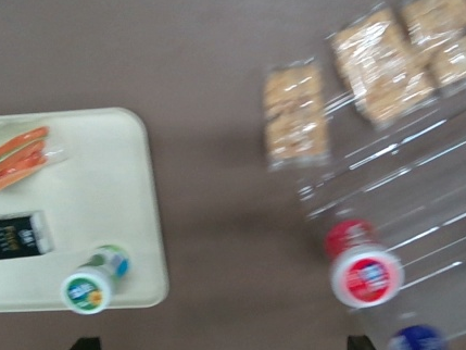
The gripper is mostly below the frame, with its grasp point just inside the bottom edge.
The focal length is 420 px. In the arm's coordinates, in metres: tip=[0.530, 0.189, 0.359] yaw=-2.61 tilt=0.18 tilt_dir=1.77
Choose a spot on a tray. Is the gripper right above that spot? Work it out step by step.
Tray: at (110, 151)
Where the gripper would land: (265, 150)
Error right in the picture ≈ -0.189 m
Error up in the picture ≈ 0.002 m
Picture right, in the arm's axes = (cos(yaw), sin(yaw)) = (cos(-2.61), sin(-2.61)) = (-0.862, -0.507)
Picture up, in the arm's axes = (-sin(yaw), cos(yaw)) = (0.507, -0.862)
Move = error right · picture right + error up · picture up = -0.189 · (-0.862, -0.507) + 0.002 · (0.507, -0.862) = (0.164, 0.094) m
Target = tip + move = (0.530, 0.189) + (0.164, 0.094) = (0.694, 0.283) m
Distance to move = √(0.164² + 0.094²) = 0.189 m
Lined up (within 0.02 m)? 0.189 ≥ 0.02, so no
